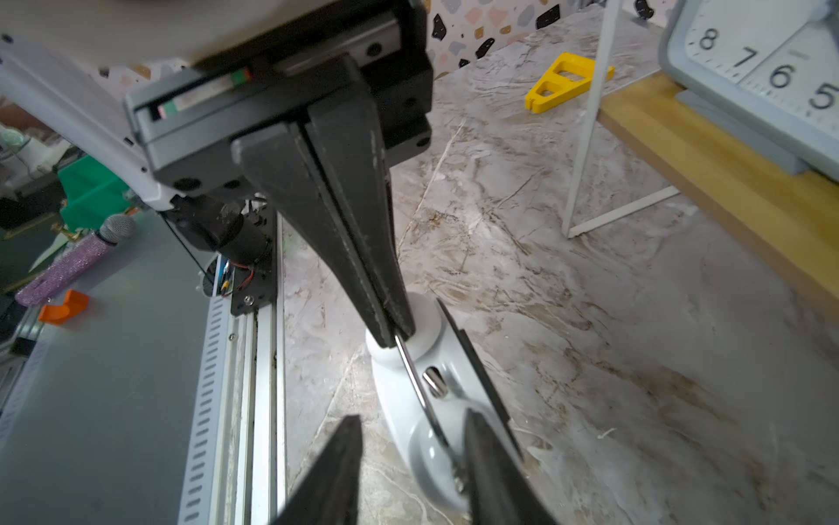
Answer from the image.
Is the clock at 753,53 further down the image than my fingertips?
no
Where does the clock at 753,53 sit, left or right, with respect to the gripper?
right
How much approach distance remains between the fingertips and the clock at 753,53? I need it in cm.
13.9
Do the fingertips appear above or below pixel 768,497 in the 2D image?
above
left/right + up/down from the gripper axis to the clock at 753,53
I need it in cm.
right 19.3, then up 11.2
